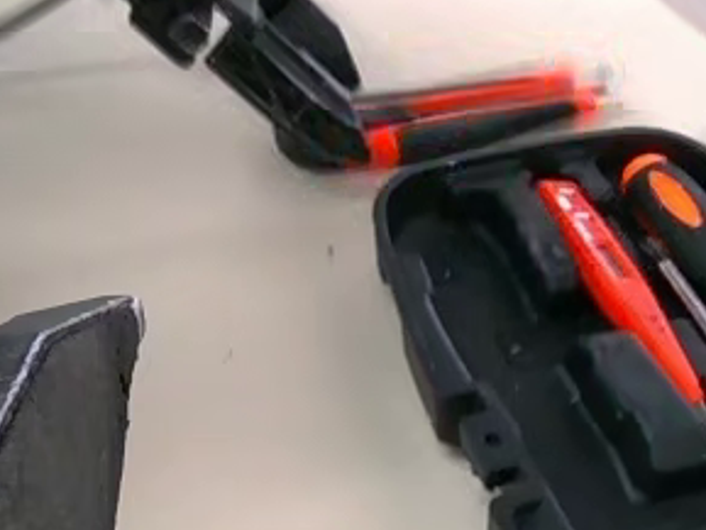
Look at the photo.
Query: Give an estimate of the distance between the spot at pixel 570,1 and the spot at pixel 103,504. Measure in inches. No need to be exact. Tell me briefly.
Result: Best guess: 16 inches.
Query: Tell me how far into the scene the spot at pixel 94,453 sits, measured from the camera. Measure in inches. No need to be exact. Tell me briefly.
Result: I'd estimate 3 inches.
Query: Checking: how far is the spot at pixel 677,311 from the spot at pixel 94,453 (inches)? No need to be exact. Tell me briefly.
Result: Close to 10 inches.
